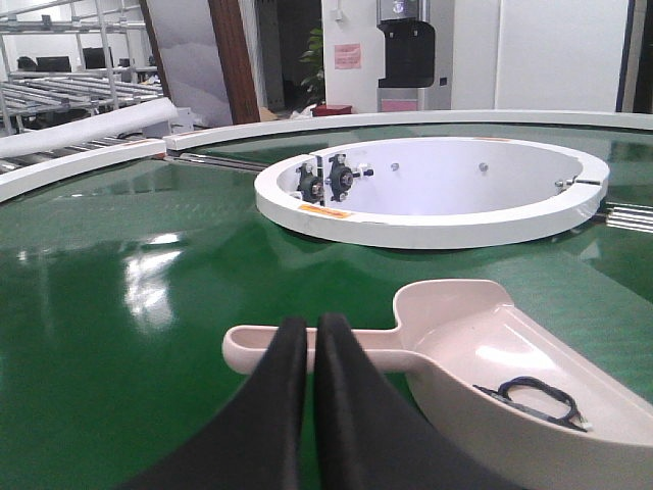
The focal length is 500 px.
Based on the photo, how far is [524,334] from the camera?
445 millimetres

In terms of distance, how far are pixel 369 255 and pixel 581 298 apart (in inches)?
9.27

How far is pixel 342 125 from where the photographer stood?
1702 millimetres

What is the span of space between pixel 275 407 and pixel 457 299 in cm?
40.6

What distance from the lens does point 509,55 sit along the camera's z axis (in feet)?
11.334

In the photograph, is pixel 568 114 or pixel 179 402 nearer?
pixel 179 402

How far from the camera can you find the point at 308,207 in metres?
0.706

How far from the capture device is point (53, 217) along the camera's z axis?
86.0cm

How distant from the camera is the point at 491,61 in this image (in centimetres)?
353.5

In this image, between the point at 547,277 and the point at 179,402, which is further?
the point at 547,277

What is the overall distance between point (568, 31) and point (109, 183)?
10.354ft

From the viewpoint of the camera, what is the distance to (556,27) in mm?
3243

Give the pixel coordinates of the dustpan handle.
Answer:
[307, 353]

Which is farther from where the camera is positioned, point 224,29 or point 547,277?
point 224,29

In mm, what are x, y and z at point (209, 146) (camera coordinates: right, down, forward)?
(-301, -222, 1477)

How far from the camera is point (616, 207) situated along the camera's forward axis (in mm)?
765

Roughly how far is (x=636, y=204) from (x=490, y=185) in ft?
1.190

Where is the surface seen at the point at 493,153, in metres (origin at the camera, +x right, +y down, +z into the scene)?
(0.394, -0.150, 1.106)
